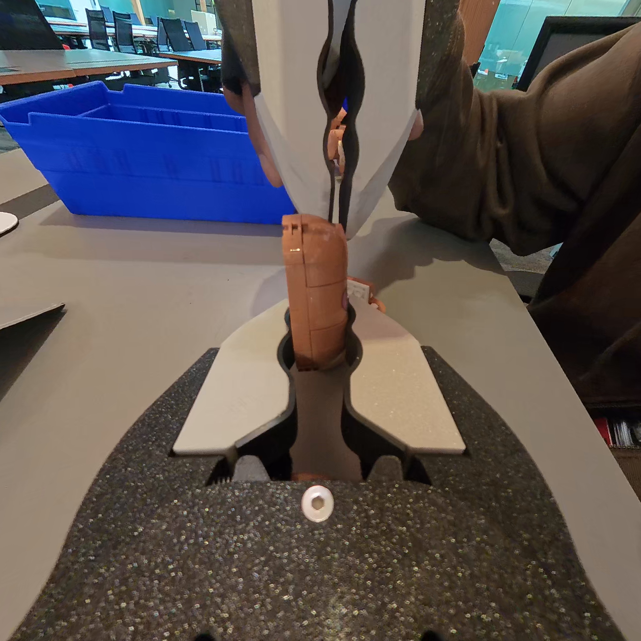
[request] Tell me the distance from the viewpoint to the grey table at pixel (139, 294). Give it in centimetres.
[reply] 24.2cm
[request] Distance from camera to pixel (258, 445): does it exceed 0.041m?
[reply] yep
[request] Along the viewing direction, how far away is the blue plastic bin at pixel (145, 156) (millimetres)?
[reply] 276mm
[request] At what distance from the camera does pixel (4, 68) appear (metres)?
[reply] 1.353m
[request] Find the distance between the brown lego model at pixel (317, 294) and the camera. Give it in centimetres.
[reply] 9.4cm
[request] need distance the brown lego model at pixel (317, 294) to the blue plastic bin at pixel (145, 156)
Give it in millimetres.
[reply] 301mm
